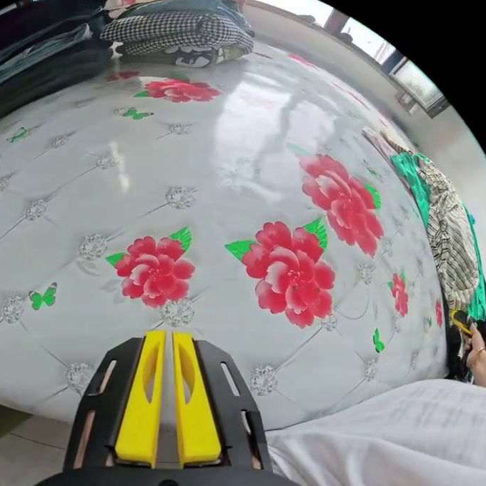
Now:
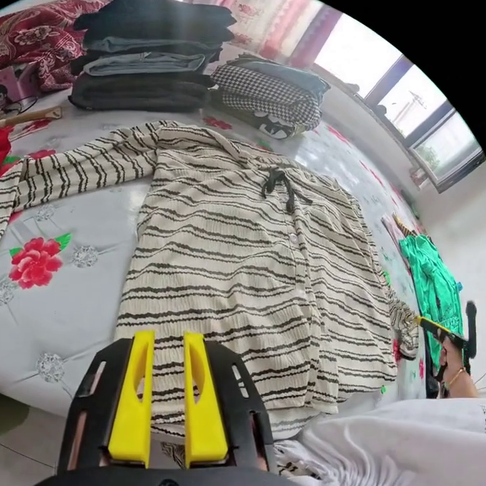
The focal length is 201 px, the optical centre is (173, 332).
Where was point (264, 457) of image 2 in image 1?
on the gripper
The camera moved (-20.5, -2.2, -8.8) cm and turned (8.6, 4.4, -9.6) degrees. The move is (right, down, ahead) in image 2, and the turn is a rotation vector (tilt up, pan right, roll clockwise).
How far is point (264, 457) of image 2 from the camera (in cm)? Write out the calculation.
Match in image 1: it moves with the camera, so can't triangulate
Depth by eye: about 6.0 cm
